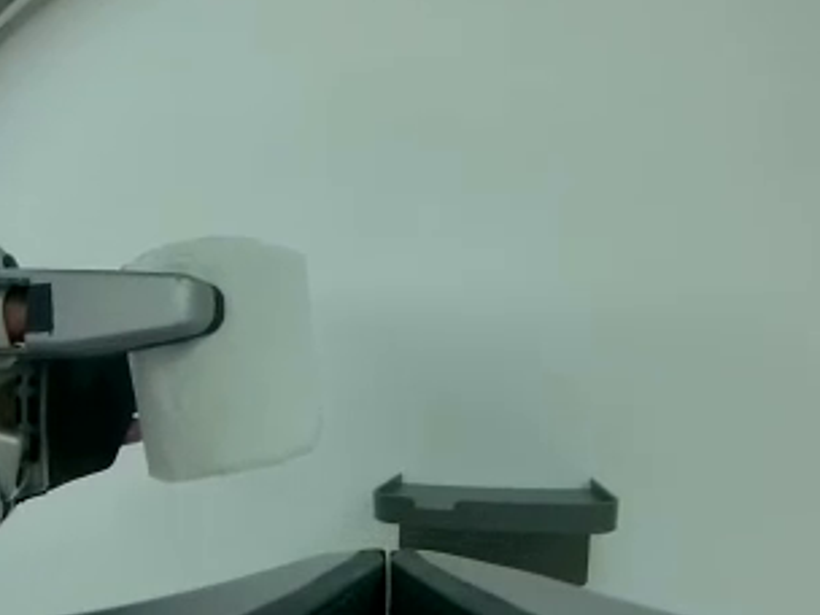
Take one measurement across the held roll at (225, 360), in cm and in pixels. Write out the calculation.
Actual size: about 10.8 cm
Opposite edges: (210, 238), (239, 474)
Apparent size = sqrt((239 - 210)^2 + (474 - 238)^2) = 238 px
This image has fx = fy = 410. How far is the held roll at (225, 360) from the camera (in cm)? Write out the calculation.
Depth = focal length * actual size / apparent size = 410 * 10.8 / 238 = 18.6 cm
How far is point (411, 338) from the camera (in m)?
0.371
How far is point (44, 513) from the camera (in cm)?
48.9
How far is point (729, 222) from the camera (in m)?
0.300
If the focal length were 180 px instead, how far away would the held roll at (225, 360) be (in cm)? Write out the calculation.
Depth = focal length * actual size / apparent size = 180 * 10.8 / 238 = 8.2 cm
